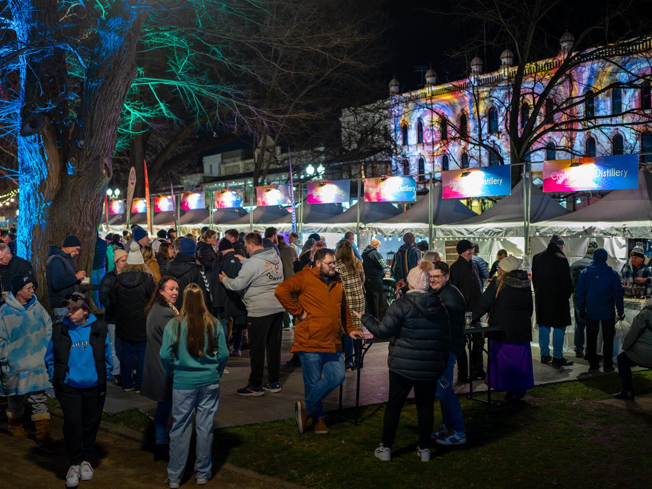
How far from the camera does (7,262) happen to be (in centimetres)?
888

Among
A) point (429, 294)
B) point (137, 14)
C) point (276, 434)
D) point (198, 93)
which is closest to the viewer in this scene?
point (429, 294)

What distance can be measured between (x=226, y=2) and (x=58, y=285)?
840 centimetres

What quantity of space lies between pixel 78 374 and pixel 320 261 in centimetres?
236

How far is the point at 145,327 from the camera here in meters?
8.01

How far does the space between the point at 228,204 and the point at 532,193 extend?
36.2 feet

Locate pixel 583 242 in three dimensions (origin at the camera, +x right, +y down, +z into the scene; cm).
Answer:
(560, -3, 1494)

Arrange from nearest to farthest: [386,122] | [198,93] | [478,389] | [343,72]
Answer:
[478,389] < [198,93] < [343,72] < [386,122]

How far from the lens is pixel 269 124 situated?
80.4ft

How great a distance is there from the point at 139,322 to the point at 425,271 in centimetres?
381

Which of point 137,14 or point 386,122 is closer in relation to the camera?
point 137,14

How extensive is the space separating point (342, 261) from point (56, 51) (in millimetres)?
6567

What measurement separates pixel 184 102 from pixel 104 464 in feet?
57.6

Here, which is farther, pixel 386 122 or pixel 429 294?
pixel 386 122

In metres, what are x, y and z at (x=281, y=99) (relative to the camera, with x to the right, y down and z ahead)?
(-1.76, -5.75, 27.08)

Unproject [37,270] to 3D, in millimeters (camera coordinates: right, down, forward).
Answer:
(-4658, 427, 10924)

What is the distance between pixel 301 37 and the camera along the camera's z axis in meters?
14.1

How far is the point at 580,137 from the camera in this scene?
55.1 meters

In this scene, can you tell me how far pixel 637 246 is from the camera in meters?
12.5

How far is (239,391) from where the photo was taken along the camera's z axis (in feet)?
27.1

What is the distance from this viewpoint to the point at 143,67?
19338 millimetres

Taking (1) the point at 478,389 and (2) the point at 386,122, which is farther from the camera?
(2) the point at 386,122

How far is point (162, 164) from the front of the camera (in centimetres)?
3206
